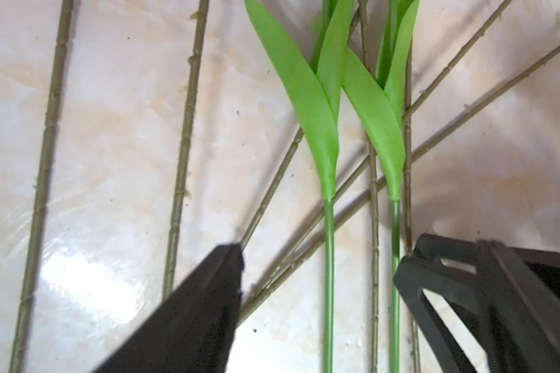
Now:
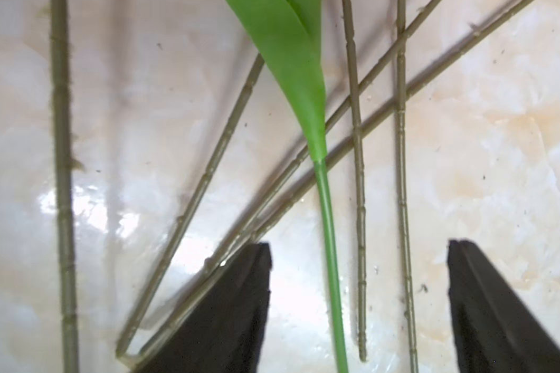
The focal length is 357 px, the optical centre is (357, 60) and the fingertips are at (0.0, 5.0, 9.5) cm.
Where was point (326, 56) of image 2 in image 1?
[350, 123]
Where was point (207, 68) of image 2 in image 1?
[268, 130]
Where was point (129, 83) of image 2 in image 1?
[215, 139]
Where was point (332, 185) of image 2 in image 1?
[350, 230]
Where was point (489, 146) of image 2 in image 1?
[481, 205]
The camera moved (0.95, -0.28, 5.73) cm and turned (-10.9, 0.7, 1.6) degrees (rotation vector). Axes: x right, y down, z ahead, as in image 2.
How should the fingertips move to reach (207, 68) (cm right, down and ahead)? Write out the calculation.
In image 1: (268, 130)
Lens distortion: small
Without the rotation = (268, 130) rotated by (10.9, -0.7, -1.6) degrees = (266, 64)
Disparity in x = 266 - 207 = 59 px
Pixels from centre = 266 - 357 = -91 px
Depth = (focal length * move right - pixels from centre * move ahead) / disparity = (357 * 0.95 - (-91) * 5.73) / 59 = (339.15 - (-521.43)) / 59 = 860.58 / 59 = 14.6 cm
Right of the camera = (x - centre x) * depth / focal length = (207 - 357) * 14.6 / 357 = -6.1 cm
Down from the camera = (y - centre y) * depth / focal length = (68 - 60) * 14.6 / 357 = 0.3 cm
From the fingertips = (right, down, depth) - fingertips = (-6.1, 0.3, 14.6) - (0.0, 5.0, 9.5) = (-6.1, -4.7, 5.1) cm
Is that point where the fingertips would close? no
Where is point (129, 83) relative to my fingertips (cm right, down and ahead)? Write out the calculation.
In image 1: (215, 139)
Lens distortion: small
Without the rotation = (215, 139) rotated by (10.9, -0.7, -1.6) degrees = (215, 74)
Disparity in x = 215 - 129 = 86 px
Pixels from centre = 215 - 357 = -142 px
Depth = (focal length * move right - pixels from centre * move ahead) / disparity = (357 * 0.95 - (-142) * 5.73) / 86 = (339.15 - (-813.66)) / 86 = 1152.81 / 86 = 13.4 cm
Right of the camera = (x - centre x) * depth / focal length = (129 - 357) * 13.4 / 357 = -8.6 cm
Down from the camera = (y - centre y) * depth / focal length = (83 - 60) * 13.4 / 357 = 0.9 cm
From the fingertips = (right, down, depth) - fingertips = (-8.6, 0.9, 13.4) - (0.0, 5.0, 9.5) = (-8.6, -4.1, 3.9) cm
Is that point where the fingertips would close? no
